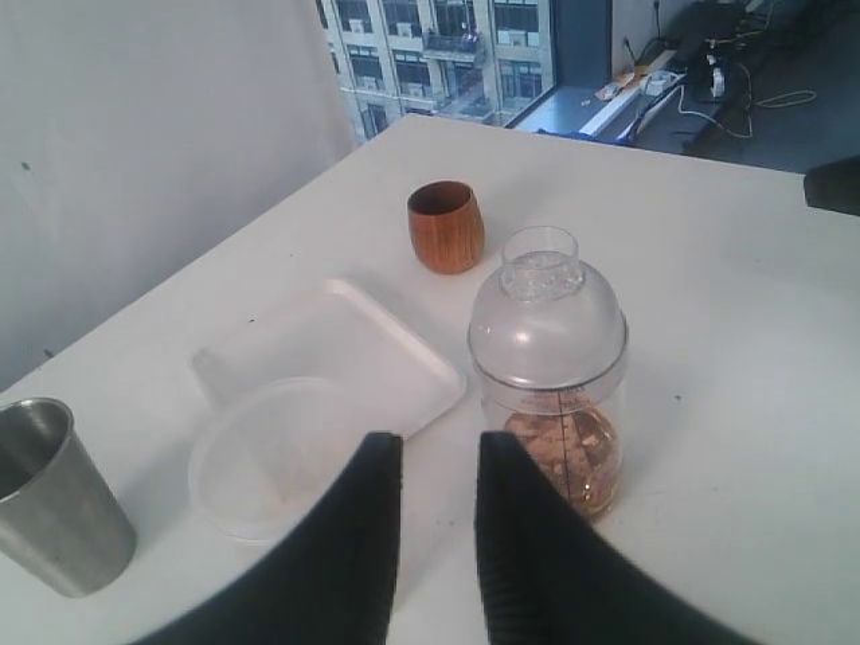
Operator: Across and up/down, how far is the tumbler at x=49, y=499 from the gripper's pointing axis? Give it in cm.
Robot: The in-plane displacement from the gripper axis to the tumbler at x=49, y=499 amounts to 23.2 centimeters left and 18.9 centimeters down.
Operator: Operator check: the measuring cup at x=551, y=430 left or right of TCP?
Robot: Looks like right.
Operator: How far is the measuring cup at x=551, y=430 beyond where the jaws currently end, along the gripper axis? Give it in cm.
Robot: Around 20.8 centimeters forward.
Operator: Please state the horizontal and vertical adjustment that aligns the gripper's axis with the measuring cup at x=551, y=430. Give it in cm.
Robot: The in-plane displacement from the gripper axis to the measuring cup at x=551, y=430 amounts to 6.5 centimeters right and 12.3 centimeters down.
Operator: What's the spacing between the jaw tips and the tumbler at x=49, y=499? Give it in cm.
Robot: The fingertips are 38.1 centimeters from the tumbler at x=49, y=499.
